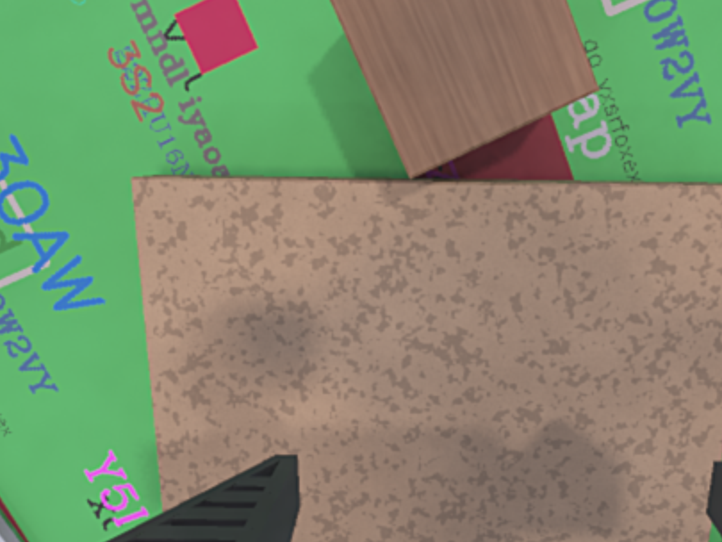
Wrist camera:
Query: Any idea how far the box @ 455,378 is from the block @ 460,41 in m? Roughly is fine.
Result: 0.10
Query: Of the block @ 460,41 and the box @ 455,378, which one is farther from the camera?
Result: box
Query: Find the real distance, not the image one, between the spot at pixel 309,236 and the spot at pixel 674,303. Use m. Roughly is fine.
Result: 0.11
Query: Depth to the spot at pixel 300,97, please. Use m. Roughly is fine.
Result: 0.18
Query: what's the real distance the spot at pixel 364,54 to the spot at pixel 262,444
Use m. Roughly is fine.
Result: 0.13
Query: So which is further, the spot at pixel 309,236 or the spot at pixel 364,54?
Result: spot at pixel 309,236
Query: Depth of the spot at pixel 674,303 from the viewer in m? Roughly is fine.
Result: 0.16
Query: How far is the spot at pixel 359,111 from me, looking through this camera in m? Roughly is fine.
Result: 0.18
